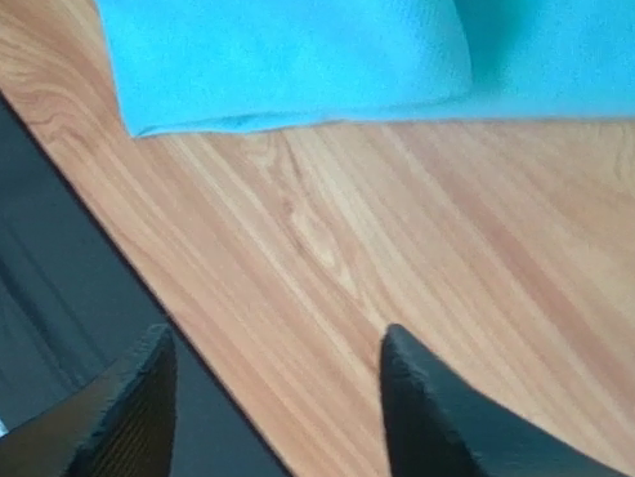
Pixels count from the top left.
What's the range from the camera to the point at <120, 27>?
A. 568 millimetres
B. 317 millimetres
B
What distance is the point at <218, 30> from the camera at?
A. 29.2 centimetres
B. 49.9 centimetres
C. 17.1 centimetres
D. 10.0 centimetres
A
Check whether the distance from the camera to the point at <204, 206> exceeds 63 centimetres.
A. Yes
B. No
B
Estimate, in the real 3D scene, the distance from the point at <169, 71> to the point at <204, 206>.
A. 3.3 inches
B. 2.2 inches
B
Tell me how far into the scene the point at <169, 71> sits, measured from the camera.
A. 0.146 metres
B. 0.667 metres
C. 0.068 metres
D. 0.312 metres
D
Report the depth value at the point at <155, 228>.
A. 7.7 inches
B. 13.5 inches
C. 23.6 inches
B
